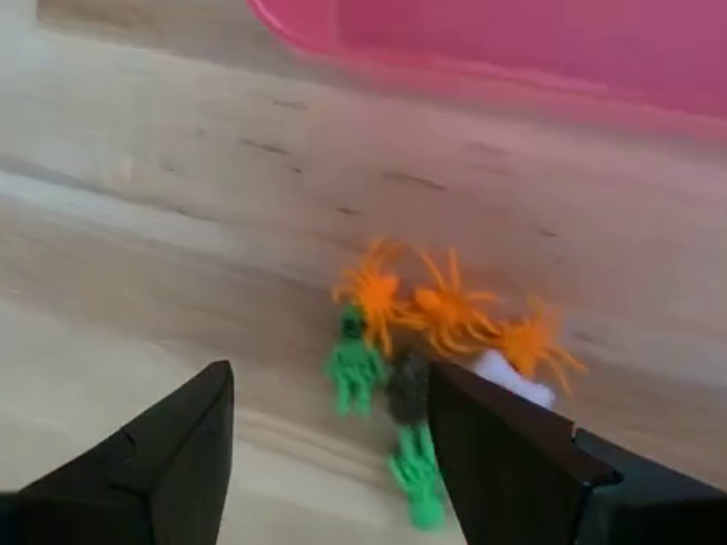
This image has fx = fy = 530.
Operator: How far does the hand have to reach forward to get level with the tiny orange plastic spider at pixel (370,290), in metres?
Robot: 0.050 m
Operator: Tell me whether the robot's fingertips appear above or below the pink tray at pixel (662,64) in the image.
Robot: below
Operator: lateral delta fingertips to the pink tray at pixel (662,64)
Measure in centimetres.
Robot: 8.4 cm to the right
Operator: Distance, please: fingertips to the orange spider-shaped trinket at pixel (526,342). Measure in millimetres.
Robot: 70 mm
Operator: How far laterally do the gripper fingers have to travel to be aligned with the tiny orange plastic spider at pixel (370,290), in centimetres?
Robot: 1.3 cm to the right
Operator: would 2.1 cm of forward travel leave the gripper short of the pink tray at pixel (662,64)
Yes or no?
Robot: yes
